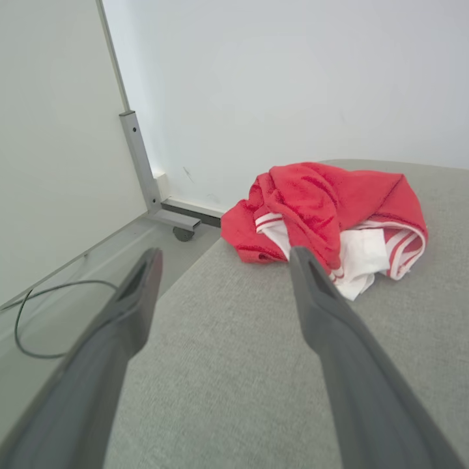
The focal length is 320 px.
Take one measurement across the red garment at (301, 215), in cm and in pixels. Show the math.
Actual span ≈ 19.4 cm
Edges: (233, 207), (426, 232)
Span in the image = √((426 − 233)² + (232 − 207)²) = 195 px
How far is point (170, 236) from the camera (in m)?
1.047
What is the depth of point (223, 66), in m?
0.717
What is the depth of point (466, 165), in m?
0.562
